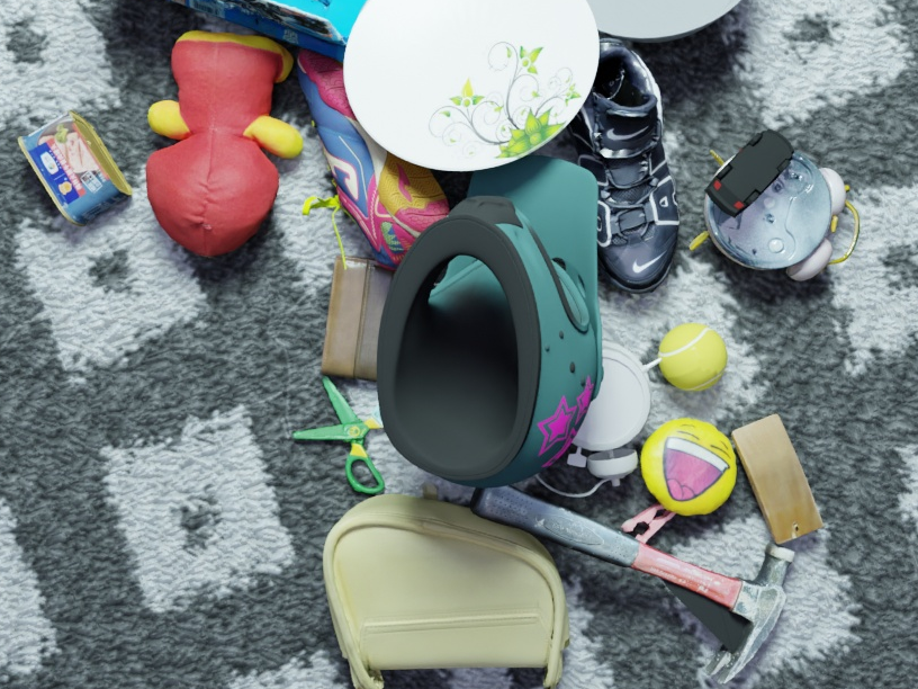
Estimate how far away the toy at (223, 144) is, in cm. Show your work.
Edge pixels: (223, 32), (223, 254)
True size ≈ 21.0 cm
Size in the image = 254 - 32 = 222 px
Focal length ≈ 1030 px
Distance = focal length · true size / size in the image = 1030 · 21.0 / 222 = 97.4 cm
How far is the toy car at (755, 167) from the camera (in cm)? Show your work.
Edge pixels: (716, 205), (784, 137)
True size ≈ 8.9 cm
Size in the image = √((784 - 716)² + (205 - 137)²) = 96 px
Distance = focal length · true size / size in the image = 1030 · 8.9 / 96 = 95.5 cm
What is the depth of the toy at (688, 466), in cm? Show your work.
Edge pixels: (688, 418), (688, 516)
True size ≈ 9.4 cm
Size in the image = 516 - 418 = 98 px
Distance = focal length · true size / size in the image = 1030 · 9.4 / 98 = 98.8 cm
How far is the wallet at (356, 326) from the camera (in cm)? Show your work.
Edge pixels: (365, 259), (346, 378)
True size ≈ 11.7 cm
Size in the image = √((365 - 346)² + (378 - 259)²) = 121 px
Distance = focal length · true size / size in the image = 1030 · 11.7 / 121 = 99.6 cm
